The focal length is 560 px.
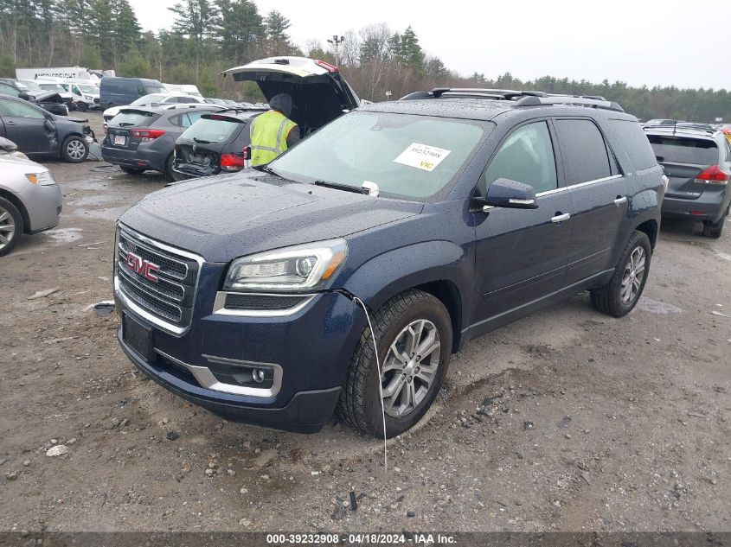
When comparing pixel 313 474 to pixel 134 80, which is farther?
pixel 134 80

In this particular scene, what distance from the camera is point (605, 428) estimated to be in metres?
3.46

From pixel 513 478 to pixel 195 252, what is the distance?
198cm

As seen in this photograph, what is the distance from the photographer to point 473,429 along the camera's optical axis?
131 inches

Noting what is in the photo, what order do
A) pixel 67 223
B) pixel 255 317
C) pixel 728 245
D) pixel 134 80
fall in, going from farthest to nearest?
pixel 134 80 → pixel 728 245 → pixel 67 223 → pixel 255 317

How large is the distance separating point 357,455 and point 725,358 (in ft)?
11.3

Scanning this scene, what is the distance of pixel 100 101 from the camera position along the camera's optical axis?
3444 centimetres

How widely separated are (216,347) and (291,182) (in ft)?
4.56

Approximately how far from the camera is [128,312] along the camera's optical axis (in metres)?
2.99

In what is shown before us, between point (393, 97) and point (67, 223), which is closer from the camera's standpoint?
point (67, 223)

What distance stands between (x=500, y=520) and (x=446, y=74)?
2785 inches

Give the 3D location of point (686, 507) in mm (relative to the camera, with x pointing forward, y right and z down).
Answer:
(2801, 1609, 1176)

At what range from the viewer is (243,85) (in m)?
54.4

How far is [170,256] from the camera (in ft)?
8.88

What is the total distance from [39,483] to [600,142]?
450cm

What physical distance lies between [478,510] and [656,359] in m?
2.61

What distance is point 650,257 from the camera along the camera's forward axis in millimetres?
5449

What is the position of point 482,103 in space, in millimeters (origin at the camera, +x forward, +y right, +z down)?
(4012, 839, -1224)

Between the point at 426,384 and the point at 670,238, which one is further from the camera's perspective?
the point at 670,238

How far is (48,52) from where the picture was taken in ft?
226

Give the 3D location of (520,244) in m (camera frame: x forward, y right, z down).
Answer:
(3.63, 1.01, -0.19)

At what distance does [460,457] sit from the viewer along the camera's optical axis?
3062 millimetres

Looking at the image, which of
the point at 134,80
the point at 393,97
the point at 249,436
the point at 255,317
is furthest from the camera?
the point at 393,97
